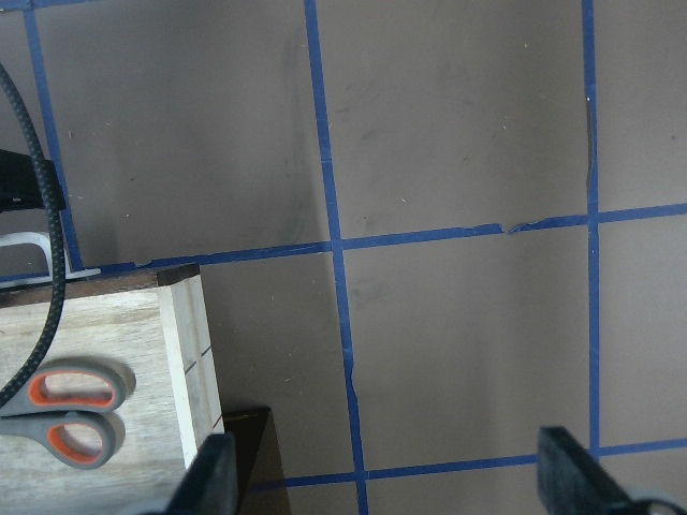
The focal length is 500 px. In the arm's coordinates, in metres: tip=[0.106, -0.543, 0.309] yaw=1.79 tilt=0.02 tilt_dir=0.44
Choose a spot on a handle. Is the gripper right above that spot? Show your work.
Handle: at (56, 431)
Where the gripper would land: (359, 280)
Error right in the picture ≈ -0.225 m
Error up in the picture ≈ -0.085 m
Picture right, in the arm's axes = (cos(yaw), sin(yaw)) = (cos(1.79), sin(1.79)) = (-0.217, 0.976)
Picture up, in the arm's axes = (-sin(yaw), cos(yaw)) = (-0.976, -0.217)
Move = error right * picture right + error up * picture up = -0.225 * (-0.217, 0.976) + (-0.085) * (-0.976, -0.217) = (0.132, -0.201) m
Target = tip + move = (0.106, -0.543) + (0.132, -0.201) = (0.238, -0.744) m
Distance to move = sqrt(0.132^2 + (-0.201)^2) = 0.240 m
Lined up (within 0.02 m)? 0.240 >= 0.02, so no
